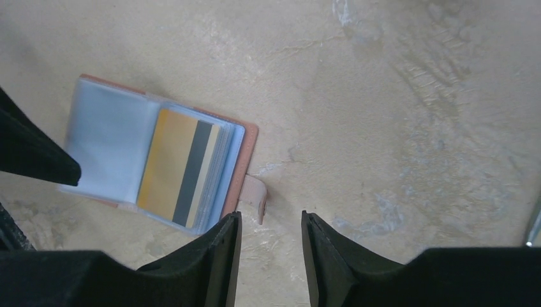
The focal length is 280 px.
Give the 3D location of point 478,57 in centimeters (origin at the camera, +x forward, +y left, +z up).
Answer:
(19.7, -14.7, 7.1)

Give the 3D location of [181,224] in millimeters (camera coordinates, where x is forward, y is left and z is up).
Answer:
(224, 76, -55)

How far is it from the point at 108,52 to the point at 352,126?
8.67 inches

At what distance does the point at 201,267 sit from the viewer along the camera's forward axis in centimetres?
7.2

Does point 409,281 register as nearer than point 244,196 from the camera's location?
Yes

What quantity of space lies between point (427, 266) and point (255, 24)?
0.23 m

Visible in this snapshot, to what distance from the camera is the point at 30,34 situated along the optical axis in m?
0.25

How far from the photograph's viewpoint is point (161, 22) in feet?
0.77

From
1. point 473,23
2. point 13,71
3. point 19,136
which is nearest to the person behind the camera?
point 19,136

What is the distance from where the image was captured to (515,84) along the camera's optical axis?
0.638 ft

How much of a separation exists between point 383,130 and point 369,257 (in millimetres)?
151

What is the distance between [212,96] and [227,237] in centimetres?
15.5

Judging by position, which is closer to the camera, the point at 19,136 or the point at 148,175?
the point at 19,136

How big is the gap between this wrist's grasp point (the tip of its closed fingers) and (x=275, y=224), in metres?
0.09

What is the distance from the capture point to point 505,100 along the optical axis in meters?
0.20

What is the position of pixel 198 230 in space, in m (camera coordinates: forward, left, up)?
(0.224, 0.063, -0.060)

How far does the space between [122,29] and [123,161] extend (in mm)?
115

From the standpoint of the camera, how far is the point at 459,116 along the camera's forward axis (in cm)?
20.2

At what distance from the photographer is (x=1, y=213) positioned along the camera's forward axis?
27.4 centimetres

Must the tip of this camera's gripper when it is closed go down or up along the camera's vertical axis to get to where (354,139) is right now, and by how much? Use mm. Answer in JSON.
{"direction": "up", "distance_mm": 49}

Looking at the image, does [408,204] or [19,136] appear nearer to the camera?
[19,136]

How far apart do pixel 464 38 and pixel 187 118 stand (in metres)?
0.21

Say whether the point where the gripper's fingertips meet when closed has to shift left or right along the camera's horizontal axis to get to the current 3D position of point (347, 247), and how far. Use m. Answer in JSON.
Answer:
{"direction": "right", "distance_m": 0.026}

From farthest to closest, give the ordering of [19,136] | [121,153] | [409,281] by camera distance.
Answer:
[121,153]
[19,136]
[409,281]

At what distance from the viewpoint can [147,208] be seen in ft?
0.76

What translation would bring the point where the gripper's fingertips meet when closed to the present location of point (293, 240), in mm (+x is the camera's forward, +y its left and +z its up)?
(81, -17, -33)

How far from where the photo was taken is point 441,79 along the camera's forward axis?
0.20 metres
